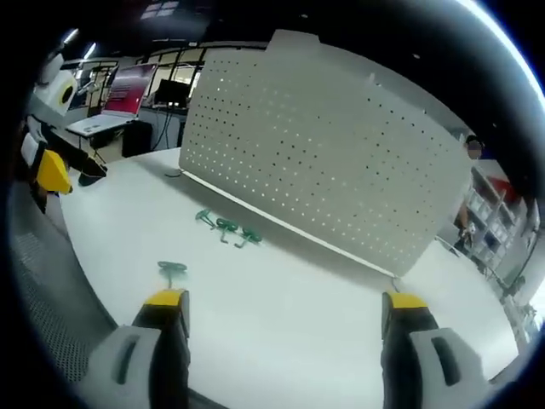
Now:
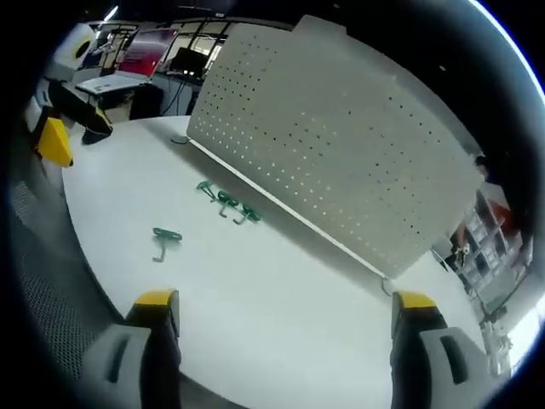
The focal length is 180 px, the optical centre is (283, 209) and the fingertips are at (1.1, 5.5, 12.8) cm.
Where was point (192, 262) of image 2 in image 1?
[199, 289]
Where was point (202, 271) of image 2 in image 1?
[210, 297]
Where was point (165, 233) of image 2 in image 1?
[170, 264]
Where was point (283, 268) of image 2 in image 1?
[290, 284]
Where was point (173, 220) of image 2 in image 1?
[176, 251]
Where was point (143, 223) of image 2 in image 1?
[148, 258]
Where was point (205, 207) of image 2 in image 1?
[206, 235]
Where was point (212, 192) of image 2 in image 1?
[211, 220]
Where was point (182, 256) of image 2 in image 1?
[189, 285]
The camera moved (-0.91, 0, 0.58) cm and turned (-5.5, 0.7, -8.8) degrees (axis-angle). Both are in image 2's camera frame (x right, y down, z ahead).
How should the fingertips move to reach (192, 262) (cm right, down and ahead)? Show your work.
Same point in image 1: (199, 289)
Lens distortion: too large to triangulate
Estimated depth ~ 21.1 cm
Right of the camera ~ -12.2 cm
Down from the camera ~ 7.0 cm
Offset = (right, down, depth) - fingertips = (-12.2, 7.0, 21.1) - (1.1, 5.5, 12.8) = (-13.3, 1.5, 8.3) cm
Between the fingers? no
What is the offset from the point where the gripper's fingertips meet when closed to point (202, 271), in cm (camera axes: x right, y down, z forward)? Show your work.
Same point in image 1: (210, 297)
Lens distortion: too large to triangulate
Estimated depth ~ 21.0 cm
Right of the camera ~ -10.7 cm
Down from the camera ~ 8.2 cm
Offset = (right, down, depth) - fingertips = (-10.7, 8.2, 21.0) - (1.1, 5.5, 12.8) = (-11.8, 2.7, 8.2) cm
Between the fingers? no
